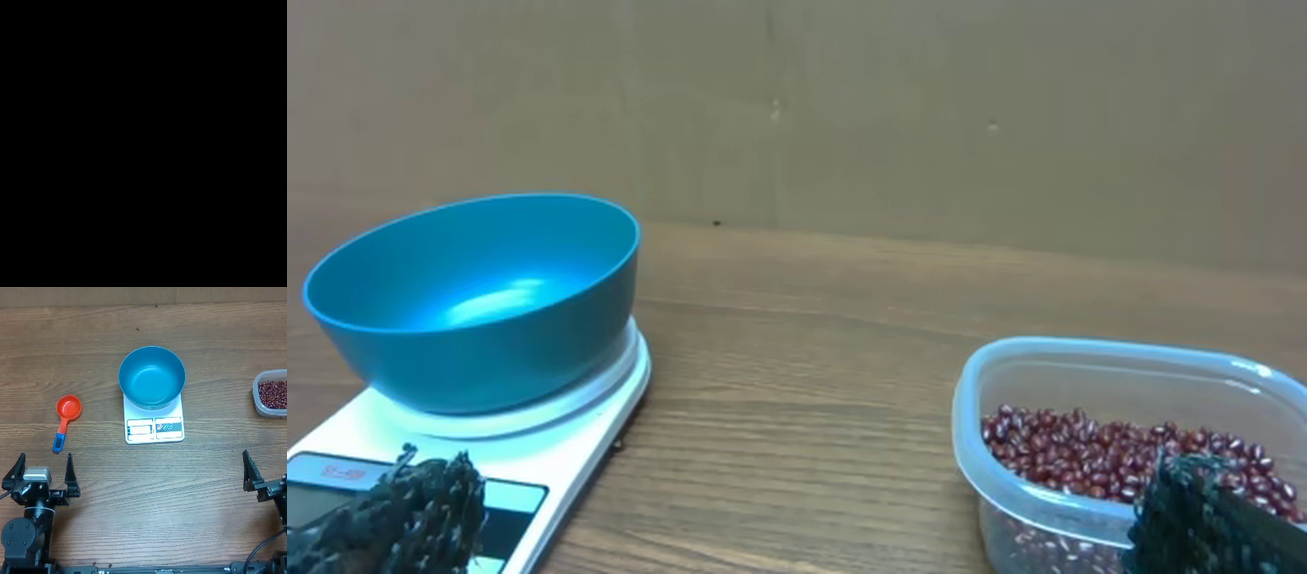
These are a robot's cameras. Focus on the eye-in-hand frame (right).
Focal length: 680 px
farther of the blue bowl at 473,297 and point 797,84	point 797,84
farther of point 439,281 and point 1145,157	point 1145,157
point 644,121 range from camera	25 in
depth reading for point 884,149	23 in
point 876,71 distance from viewpoint	22 in
